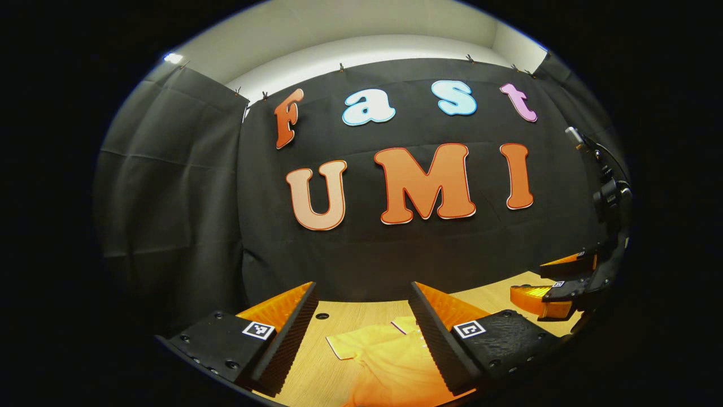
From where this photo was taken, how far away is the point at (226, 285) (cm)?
60.5 cm
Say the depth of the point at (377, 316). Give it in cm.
57.7 cm
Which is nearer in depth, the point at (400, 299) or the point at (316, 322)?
the point at (316, 322)
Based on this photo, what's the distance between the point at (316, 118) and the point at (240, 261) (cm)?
89.0 cm
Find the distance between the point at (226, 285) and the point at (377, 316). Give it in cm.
70.2 cm
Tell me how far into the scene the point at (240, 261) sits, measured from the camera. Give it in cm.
73.9 cm
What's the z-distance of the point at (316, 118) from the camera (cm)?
75.3 cm
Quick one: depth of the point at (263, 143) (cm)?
81.8 cm
